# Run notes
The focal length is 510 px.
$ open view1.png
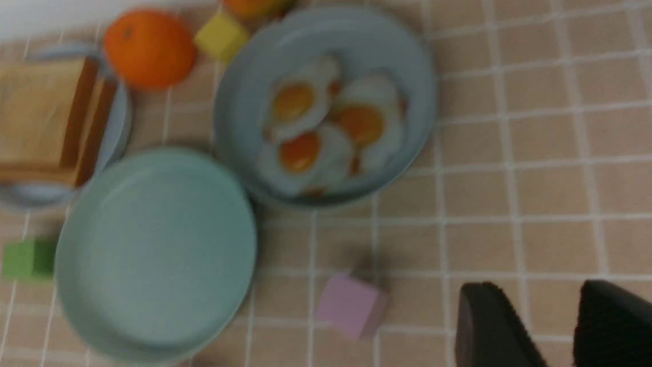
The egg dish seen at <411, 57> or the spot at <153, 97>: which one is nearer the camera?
egg dish seen at <411, 57>
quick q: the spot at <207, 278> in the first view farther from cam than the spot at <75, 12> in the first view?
No.
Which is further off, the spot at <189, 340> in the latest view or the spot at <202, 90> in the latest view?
spot at <202, 90> in the latest view
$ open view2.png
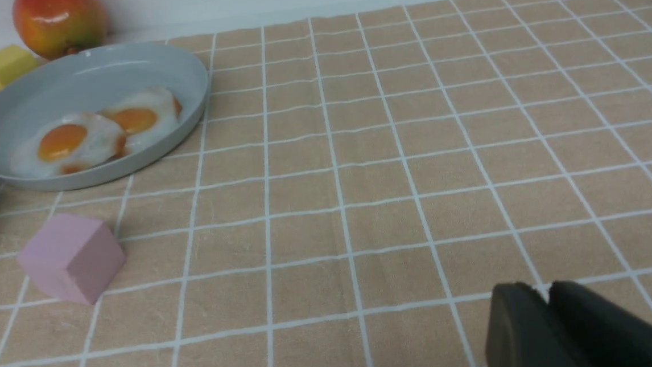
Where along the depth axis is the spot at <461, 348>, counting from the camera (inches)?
9.6
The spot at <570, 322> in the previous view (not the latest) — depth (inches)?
12.4
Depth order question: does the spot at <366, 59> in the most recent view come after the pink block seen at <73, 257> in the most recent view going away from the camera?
Yes.
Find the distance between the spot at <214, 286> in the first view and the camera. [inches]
16.1
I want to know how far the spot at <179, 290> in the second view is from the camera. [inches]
11.4
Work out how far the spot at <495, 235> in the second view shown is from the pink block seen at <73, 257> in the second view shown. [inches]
9.0
